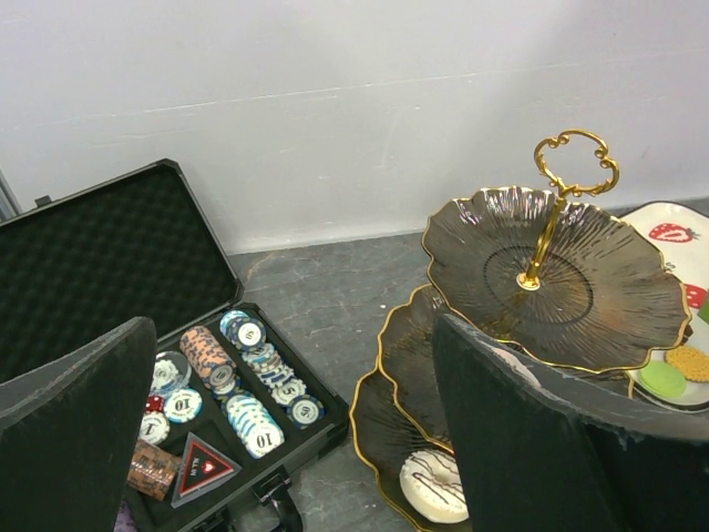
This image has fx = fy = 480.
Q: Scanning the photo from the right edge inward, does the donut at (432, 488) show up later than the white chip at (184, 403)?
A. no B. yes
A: A. no
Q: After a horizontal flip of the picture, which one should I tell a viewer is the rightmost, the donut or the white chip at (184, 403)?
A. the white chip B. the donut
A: A. the white chip
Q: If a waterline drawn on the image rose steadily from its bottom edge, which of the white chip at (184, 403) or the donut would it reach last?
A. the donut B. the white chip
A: B. the white chip
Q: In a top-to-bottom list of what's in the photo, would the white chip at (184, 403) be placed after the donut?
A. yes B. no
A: B. no
